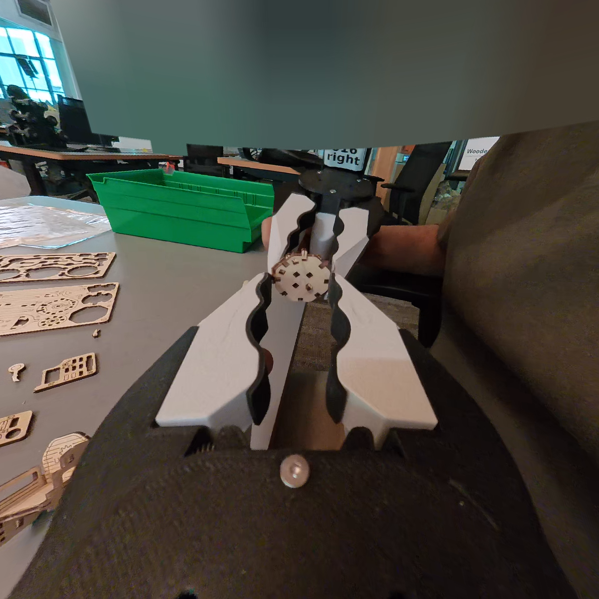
**Question:** Say which is more distant from the camera: the point at column 213, row 438 or the point at column 433, row 183.
**Answer:** the point at column 433, row 183

**Question:** Camera-to-point at column 556, row 362 range?
**Answer:** roughly 122 mm

**Question:** How far is the point at column 347, row 398 from where the picture was taken?
**Answer:** roughly 69 mm

**Question:** Estimate the camera's range to the point at column 45, row 179.
**Answer:** roughly 2487 mm

**Question:** How far back from the lens is the point at column 177, row 180?
**Answer:** roughly 613 mm

**Question:** What's the distance to the point at column 204, row 233 from the camera position?
**Answer:** roughly 462 mm

